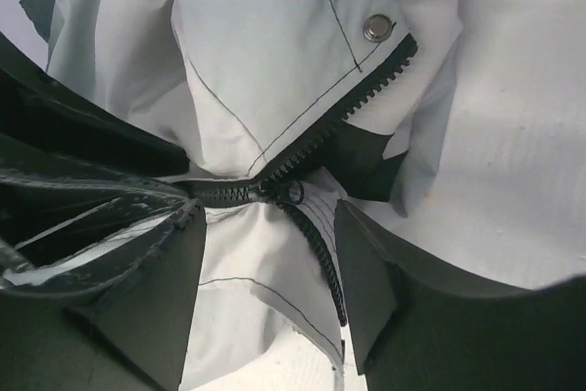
To list the dark zipper at pixel (270, 188) after the metal snap at pixel (377, 26) when naming things across the image from one edge to the other, which edge, left or right, do you begin at?
(A) left (B) right

(B) right

A speaker who always confuses left and right asks for 'the right one' of the dark zipper at pixel (270, 188) and the metal snap at pixel (377, 26) in this picture. Which do they actually want, the metal snap at pixel (377, 26) or the dark zipper at pixel (270, 188)?
(A) the metal snap (B) the dark zipper

(B) the dark zipper

